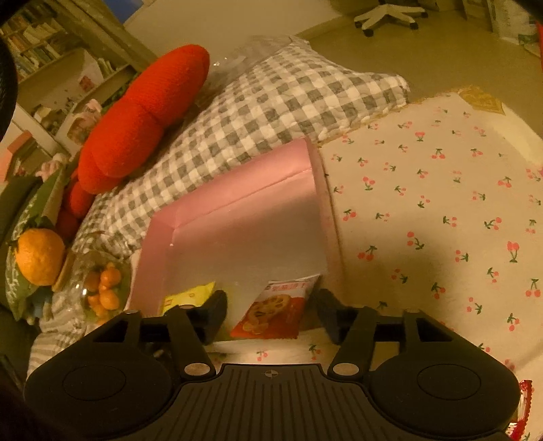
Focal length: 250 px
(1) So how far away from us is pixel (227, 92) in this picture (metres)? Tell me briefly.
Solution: Measured from the camera, pixel (227, 92) is 0.387 metres away.
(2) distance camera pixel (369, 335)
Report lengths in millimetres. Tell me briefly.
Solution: Pixel (369, 335) sits 72 millimetres from the camera.
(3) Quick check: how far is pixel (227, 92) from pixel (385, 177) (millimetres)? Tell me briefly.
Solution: Pixel (227, 92) and pixel (385, 177) sit about 312 millimetres from each other.
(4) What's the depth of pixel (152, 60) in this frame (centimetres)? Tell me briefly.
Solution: In camera coordinates, pixel (152, 60) has a depth of 148.0 centimetres.
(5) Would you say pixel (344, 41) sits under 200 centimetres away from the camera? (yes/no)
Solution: Yes
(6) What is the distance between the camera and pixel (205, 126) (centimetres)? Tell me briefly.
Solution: The camera is separated from pixel (205, 126) by 34.9 centimetres.
